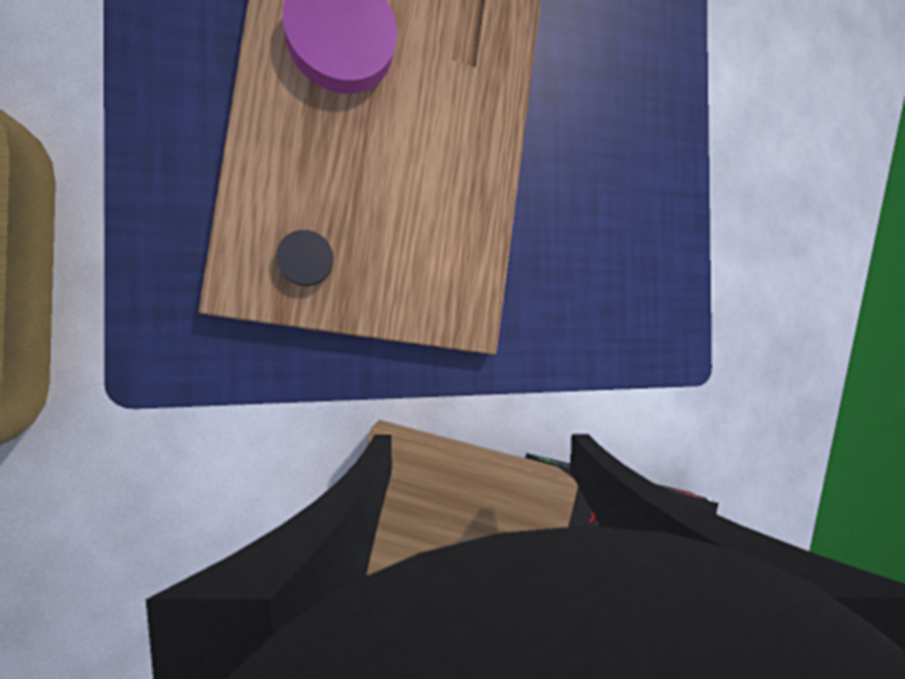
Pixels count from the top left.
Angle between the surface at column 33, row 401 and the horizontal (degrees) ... 90
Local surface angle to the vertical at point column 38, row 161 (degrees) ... 0
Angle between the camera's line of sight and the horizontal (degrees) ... 74
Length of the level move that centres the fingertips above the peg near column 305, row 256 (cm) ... 8.8
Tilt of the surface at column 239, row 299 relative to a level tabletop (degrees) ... 0
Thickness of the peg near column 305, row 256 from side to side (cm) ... 2.2
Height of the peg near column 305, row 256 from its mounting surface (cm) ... 0.6
